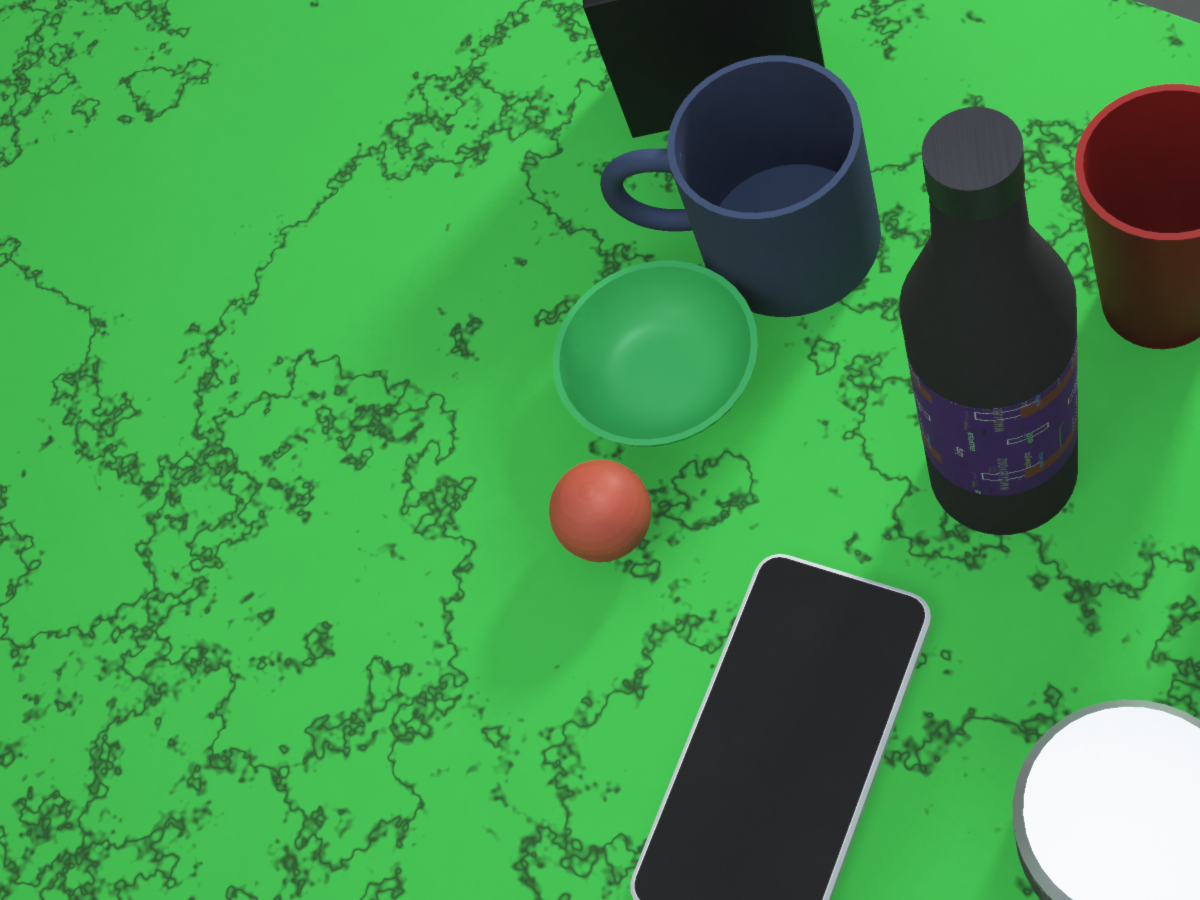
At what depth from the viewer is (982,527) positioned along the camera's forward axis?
2.407 feet

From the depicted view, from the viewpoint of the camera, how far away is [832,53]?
2.813ft

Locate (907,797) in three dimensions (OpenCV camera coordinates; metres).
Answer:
(0.118, 0.134, 0.700)

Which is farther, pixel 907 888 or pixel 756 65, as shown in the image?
pixel 756 65

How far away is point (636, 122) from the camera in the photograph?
0.852 meters

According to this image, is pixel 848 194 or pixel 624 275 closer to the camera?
pixel 848 194

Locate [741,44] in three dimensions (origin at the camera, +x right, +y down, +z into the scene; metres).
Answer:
(0.063, -0.180, 0.808)

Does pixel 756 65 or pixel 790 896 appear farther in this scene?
pixel 756 65

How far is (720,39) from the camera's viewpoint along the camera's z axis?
2.638ft

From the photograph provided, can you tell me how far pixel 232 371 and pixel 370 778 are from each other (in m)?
0.217

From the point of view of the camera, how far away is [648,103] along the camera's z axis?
84.0cm

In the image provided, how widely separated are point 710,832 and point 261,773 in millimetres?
197

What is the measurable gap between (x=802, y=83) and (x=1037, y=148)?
117 millimetres

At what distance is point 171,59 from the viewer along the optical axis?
37.61 inches

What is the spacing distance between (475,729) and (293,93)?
0.358m

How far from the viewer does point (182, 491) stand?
0.838 metres

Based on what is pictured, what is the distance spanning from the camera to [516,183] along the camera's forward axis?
34.19 inches
